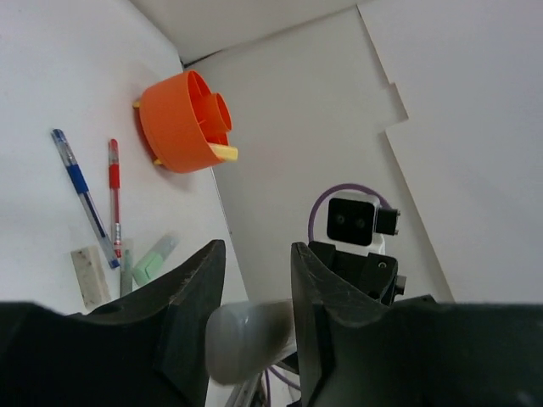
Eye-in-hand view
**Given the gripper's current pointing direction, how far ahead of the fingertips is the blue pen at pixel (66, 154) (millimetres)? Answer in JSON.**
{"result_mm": 162}

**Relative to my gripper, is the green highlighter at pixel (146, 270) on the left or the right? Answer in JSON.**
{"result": "left"}

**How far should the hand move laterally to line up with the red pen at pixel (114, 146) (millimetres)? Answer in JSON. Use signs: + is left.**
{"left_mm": 183}

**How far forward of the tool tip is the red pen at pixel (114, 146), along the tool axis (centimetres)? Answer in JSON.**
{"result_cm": 23.1}

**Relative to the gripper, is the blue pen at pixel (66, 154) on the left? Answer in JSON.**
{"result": true}

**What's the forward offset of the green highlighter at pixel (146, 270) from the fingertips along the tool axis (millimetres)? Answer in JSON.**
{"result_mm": 108}

